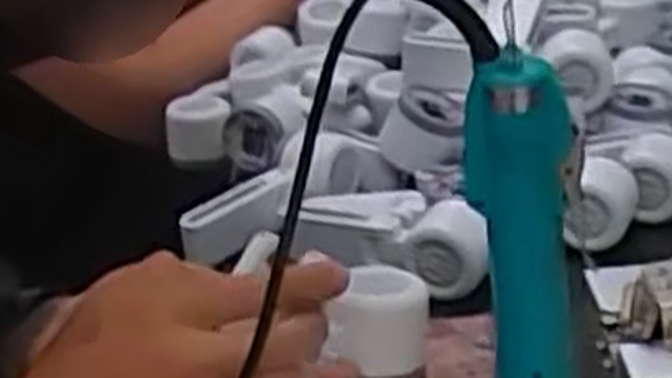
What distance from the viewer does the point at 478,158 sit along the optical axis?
53.9 centimetres

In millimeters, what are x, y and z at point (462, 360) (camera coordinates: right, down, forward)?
(70, 95, 703)

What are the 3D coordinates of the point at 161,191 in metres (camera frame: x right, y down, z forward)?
(-0.166, 0.002, 1.222)

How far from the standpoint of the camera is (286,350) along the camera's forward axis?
0.560 metres

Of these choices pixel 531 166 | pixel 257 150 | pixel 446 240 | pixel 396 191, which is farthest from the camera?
pixel 257 150

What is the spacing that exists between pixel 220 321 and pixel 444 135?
0.423m

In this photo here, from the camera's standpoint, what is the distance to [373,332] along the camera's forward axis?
66.5 cm

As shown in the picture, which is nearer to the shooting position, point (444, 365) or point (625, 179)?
point (444, 365)

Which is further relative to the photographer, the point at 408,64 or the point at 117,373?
the point at 408,64

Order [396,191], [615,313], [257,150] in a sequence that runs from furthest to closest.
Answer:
[257,150] → [396,191] → [615,313]

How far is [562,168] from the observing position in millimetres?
519

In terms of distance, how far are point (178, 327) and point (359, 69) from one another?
55.2 cm

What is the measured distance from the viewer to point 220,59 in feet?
3.856

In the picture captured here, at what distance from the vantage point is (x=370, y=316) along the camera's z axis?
2.180 ft

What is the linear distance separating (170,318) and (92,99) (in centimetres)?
69.5

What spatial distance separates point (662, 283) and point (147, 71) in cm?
64.8

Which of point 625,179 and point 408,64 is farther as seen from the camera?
point 408,64

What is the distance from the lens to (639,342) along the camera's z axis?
636 mm

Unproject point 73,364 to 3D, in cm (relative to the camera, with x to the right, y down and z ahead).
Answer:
(-11.1, 7.4, 54.6)

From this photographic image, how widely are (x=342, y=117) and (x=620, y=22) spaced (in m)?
0.269

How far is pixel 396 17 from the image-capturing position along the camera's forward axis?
1.075 m

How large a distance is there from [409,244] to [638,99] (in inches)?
9.83

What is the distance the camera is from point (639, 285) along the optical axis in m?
0.648
